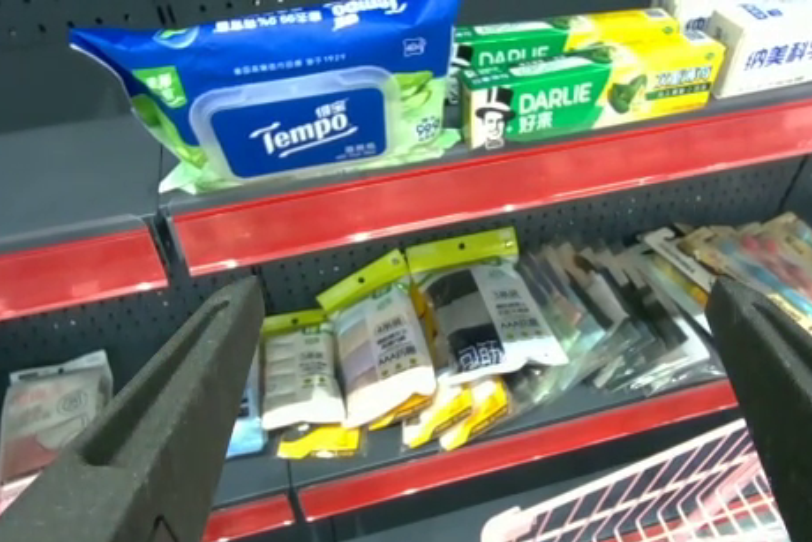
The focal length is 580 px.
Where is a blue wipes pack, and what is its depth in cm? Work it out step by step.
Pixel: (292, 90)
Edges: (135, 108), (446, 75)
Span in the image = √((446 - 135)² + (108 - 75)²) = 313 px
Actual span ≈ 16.2 cm
Distance = focal length · actual span / span in the image = 580 · 16.2 / 313 = 30.0 cm
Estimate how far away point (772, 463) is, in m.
0.105
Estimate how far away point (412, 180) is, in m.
0.358
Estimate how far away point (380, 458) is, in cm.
67.2
